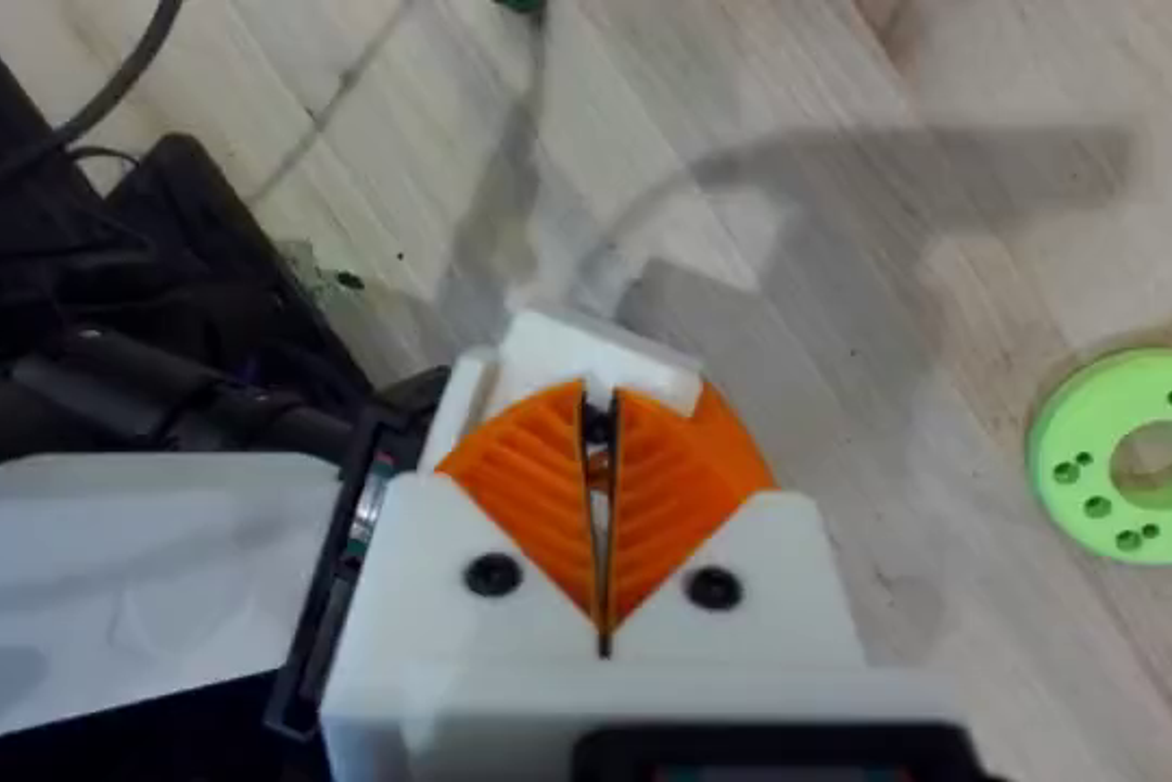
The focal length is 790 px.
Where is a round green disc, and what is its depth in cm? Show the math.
Location: (1164, 522)
Edges: (1147, 350), (1147, 563)
Apparent size = 563 - 350 = 213 px
Physical size ≈ 8.9 cm
Distance from the camera = focal length × physical size / apparent size = 790 × 8.9 / 213 = 33.0 cm
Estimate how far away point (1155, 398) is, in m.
0.310
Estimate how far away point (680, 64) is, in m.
0.341
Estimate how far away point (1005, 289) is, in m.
0.332
